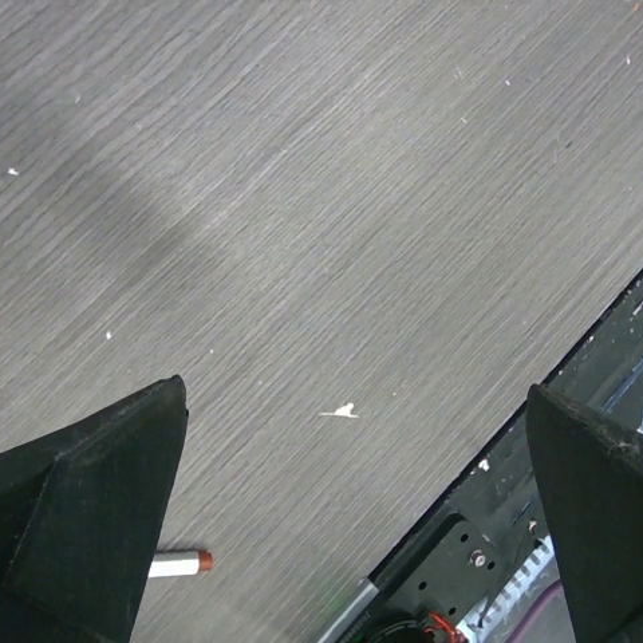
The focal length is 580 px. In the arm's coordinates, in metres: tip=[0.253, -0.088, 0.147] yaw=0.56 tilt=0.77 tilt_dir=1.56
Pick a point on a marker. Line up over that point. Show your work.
Marker: pixel (177, 563)
Going straight down, the gripper lands at: (222, 299)
Gap right in the image ≈ -0.031 m
Gap up in the image ≈ -0.129 m
Image right, in the arm's axes = (cos(yaw), sin(yaw)) = (cos(0.56), sin(0.56)) = (0.847, 0.531)
Image up, in the arm's axes = (-sin(yaw), cos(yaw)) = (-0.531, 0.847)
Move = gap right × image right + gap up × image up = -0.031 × (0.847, 0.531) + (-0.129) × (-0.531, 0.847) = (0.042, -0.126) m
New position = tip + move = (0.253, -0.088) + (0.042, -0.126) = (0.295, -0.214) m
Length of the move = √(0.042² + (-0.126)²) = 0.133 m
Lined up before the move (within 0.02 m)? 0.133 ≥ 0.02, so no
